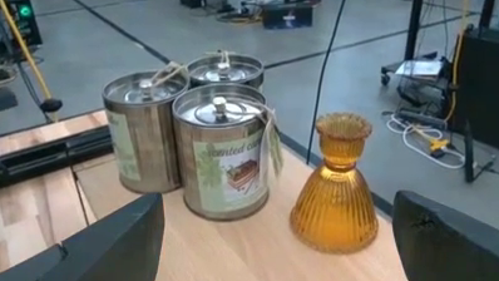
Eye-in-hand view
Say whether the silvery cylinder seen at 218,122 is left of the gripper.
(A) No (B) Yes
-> (B)
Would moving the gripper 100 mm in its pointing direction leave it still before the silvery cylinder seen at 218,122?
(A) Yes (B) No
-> (A)
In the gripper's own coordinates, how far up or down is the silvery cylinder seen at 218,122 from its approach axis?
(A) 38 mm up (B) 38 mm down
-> (B)
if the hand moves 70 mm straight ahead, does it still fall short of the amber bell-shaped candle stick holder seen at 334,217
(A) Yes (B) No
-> (A)
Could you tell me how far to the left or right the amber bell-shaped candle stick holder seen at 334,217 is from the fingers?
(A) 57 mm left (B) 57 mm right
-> (B)
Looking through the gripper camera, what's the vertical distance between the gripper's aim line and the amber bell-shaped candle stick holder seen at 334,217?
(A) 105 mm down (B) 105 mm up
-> (A)
